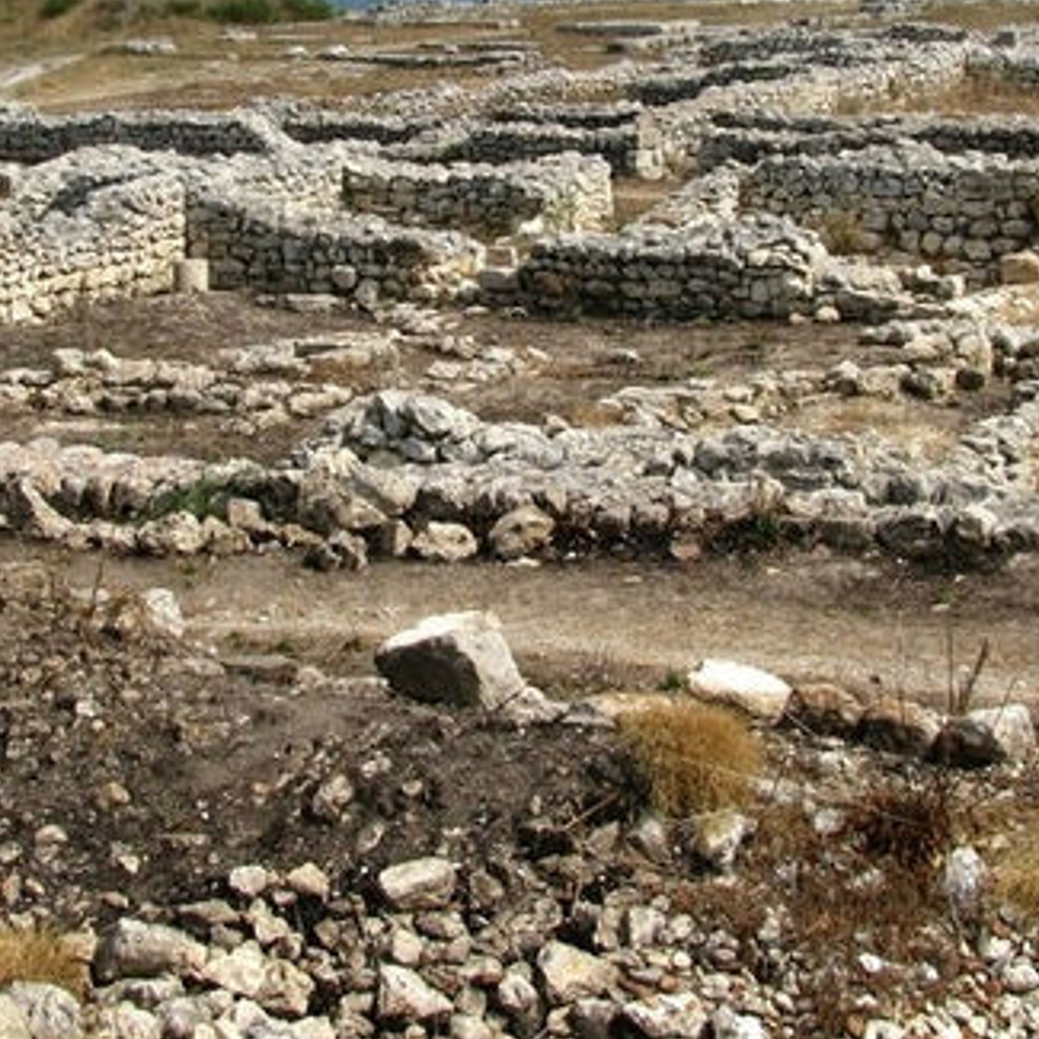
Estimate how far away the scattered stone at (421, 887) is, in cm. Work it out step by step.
Edges: (376, 889), (458, 879)
True size ≈ 28.9 cm
Size in the image = √((458 - 376)² + (889 - 879)²) = 83 px
Focal length ≈ 1930 px
Distance from the camera = focal length · true size / size in the image = 1930 · 28.9 / 83 = 672.0 cm
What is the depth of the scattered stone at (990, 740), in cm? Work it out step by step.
Edges: (935, 738), (1035, 734)
True size ≈ 37.9 cm
Size in the image = √((1035 - 935)² + (738 - 734)²) = 100 px
Distance from the camera = focal length · true size / size in the image = 1930 · 37.9 / 100 = 731.5 cm
